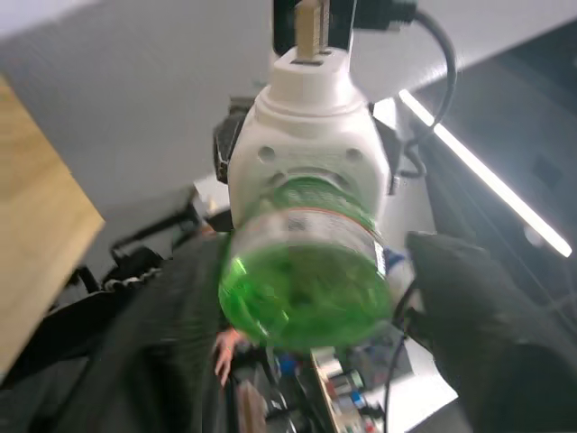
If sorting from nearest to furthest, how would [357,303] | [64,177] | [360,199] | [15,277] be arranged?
[357,303]
[360,199]
[15,277]
[64,177]

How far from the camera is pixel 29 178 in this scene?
496mm

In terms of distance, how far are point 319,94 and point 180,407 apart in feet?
0.29

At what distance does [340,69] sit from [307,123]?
2.0 cm

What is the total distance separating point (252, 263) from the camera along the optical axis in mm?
83

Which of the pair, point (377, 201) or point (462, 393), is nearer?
point (462, 393)

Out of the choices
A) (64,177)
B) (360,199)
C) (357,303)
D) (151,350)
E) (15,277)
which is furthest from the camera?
(64,177)

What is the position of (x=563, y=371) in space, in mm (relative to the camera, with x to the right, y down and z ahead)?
(46, 26, 58)

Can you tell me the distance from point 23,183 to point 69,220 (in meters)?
0.09

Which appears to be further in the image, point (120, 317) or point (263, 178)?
point (263, 178)

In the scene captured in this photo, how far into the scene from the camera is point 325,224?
87mm

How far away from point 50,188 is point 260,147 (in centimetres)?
54.4

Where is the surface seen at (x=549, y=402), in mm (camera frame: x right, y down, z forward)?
(45, 32, 59)

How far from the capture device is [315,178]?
0.11m

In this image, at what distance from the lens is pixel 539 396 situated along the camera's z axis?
6.0 cm

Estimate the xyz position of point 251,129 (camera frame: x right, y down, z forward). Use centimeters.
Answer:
(-1.1, -2.7, 11.4)

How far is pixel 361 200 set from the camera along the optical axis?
0.12 metres

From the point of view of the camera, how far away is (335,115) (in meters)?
0.11

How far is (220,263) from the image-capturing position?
8.7 cm

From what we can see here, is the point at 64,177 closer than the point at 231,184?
No

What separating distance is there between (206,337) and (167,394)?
0.038ft

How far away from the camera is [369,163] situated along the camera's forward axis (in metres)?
0.11

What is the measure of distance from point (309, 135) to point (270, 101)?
17mm
